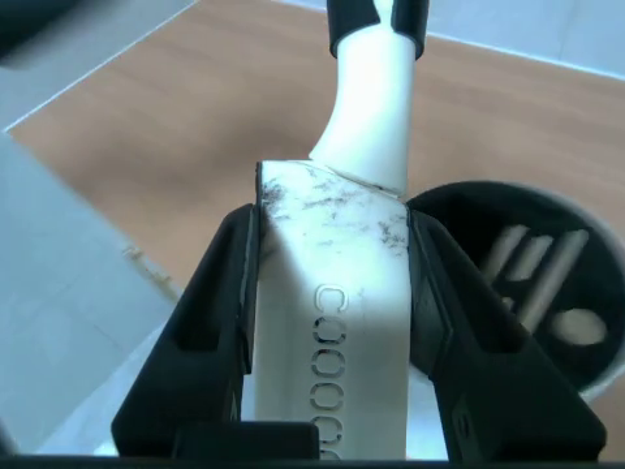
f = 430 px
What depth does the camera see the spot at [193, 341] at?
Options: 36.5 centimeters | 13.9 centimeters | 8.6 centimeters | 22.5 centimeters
8.6 centimeters
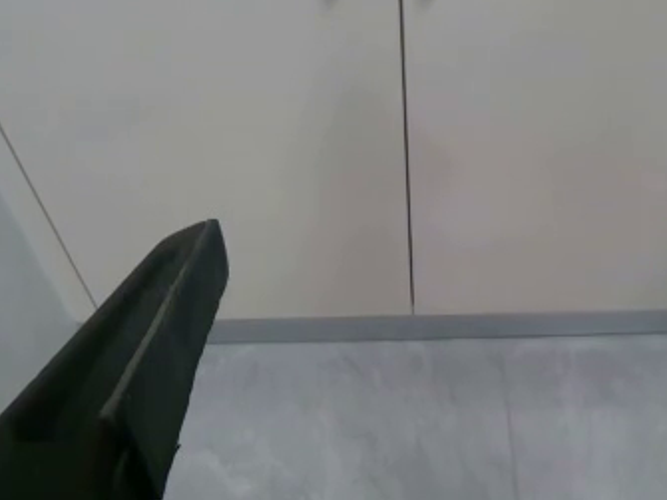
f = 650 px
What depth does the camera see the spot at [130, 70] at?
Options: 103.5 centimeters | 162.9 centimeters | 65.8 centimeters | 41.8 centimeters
65.8 centimeters
